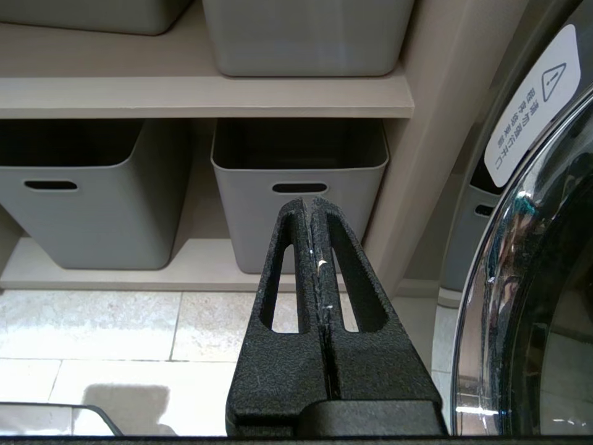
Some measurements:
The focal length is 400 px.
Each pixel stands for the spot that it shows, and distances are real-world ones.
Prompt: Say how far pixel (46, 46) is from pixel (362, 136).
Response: Approx. 514 mm

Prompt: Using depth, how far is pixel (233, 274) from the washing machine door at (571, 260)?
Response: Approx. 657 mm

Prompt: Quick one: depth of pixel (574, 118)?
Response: Approx. 206 mm

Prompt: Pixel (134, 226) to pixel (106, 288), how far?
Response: Approx. 218 mm

